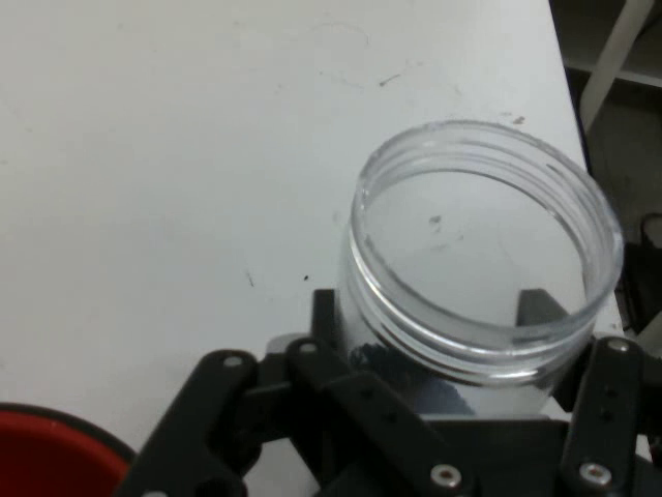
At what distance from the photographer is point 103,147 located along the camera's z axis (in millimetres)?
391

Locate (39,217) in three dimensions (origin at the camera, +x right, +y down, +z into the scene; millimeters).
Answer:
(-162, -17, 351)

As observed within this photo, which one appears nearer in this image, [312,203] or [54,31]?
[312,203]

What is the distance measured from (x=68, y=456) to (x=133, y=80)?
0.956ft

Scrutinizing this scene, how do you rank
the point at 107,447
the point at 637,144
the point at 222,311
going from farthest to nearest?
the point at 637,144 > the point at 222,311 > the point at 107,447

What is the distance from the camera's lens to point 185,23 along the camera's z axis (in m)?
0.487

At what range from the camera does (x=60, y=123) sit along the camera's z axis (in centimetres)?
39.9

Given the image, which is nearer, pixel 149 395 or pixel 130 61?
pixel 149 395

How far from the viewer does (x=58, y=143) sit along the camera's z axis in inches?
15.29

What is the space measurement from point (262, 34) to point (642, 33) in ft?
2.767

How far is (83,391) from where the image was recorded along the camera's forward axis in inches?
11.47

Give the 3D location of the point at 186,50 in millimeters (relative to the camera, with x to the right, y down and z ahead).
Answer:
(-107, -146, 465)

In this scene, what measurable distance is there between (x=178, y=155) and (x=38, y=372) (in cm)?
15.8

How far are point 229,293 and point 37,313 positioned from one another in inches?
3.69

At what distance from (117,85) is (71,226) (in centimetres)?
12.7

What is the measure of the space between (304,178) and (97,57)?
18.1 cm

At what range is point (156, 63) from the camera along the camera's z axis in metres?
0.451

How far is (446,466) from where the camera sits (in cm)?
9.8

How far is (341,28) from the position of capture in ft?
1.671

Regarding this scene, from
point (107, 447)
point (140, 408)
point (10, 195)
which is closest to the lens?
point (107, 447)

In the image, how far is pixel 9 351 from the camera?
299mm

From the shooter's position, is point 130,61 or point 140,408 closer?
point 140,408

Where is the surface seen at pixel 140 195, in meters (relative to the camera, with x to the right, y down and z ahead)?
(-0.113, -0.031, 0.370)
